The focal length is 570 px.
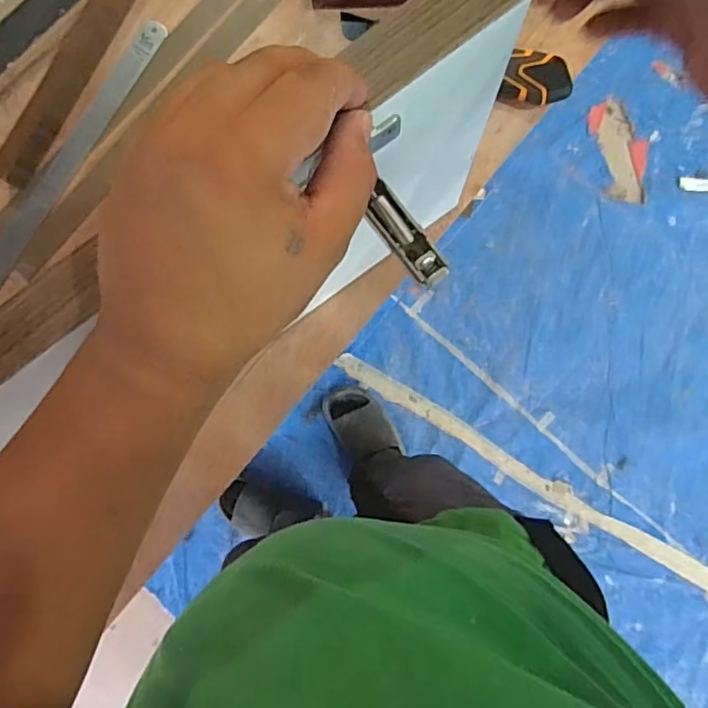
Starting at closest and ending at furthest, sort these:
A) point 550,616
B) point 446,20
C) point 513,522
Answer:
point 446,20, point 550,616, point 513,522

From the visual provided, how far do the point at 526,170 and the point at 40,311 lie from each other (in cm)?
123.7

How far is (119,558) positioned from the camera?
0.229m

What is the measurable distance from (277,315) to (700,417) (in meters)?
1.314

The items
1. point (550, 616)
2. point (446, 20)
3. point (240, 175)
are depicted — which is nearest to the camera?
point (240, 175)

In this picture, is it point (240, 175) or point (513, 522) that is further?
point (513, 522)

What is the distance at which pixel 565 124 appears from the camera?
4.141ft

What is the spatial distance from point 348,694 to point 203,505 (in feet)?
1.141

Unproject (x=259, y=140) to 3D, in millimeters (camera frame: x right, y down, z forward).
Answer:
(-29, -66, 169)

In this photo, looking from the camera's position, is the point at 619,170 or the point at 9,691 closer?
the point at 9,691

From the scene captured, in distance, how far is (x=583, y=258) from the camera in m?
1.290

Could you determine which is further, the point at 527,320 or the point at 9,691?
the point at 527,320

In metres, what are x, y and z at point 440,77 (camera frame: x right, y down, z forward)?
(0.038, -0.122, 0.244)

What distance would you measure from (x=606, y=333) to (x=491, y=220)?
33.9 cm

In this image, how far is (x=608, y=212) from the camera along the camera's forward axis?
1278 mm

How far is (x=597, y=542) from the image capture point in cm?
130.5

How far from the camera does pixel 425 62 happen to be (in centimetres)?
22.7

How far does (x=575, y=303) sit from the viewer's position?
1298 mm

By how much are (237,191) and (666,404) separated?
1323 mm

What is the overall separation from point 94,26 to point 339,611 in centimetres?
57.2

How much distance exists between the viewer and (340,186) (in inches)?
8.26

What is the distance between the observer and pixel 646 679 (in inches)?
13.45

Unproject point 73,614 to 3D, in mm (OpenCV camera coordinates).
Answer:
(-105, 95, 219)
